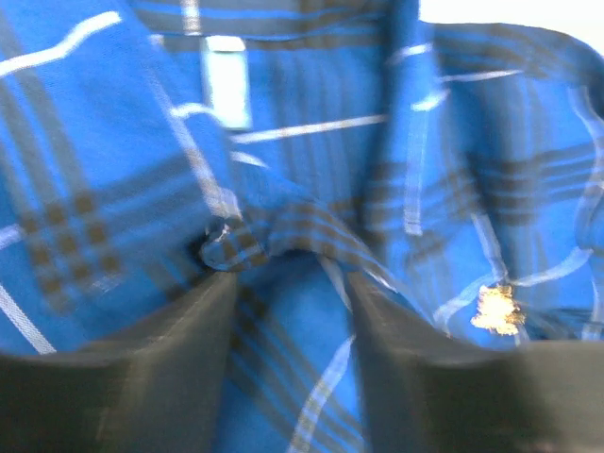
Compute the depth of pixel (450, 273) in camera coordinates. Tell me briefly. Answer: 0.221 metres.
Please report the distance between the lens and pixel (274, 300). Tell me briefly. Answer: Depth: 0.158 metres.
Looking at this photo, what's the depth of pixel (452, 58)? Tell me briefly. Answer: 0.183 metres or so.
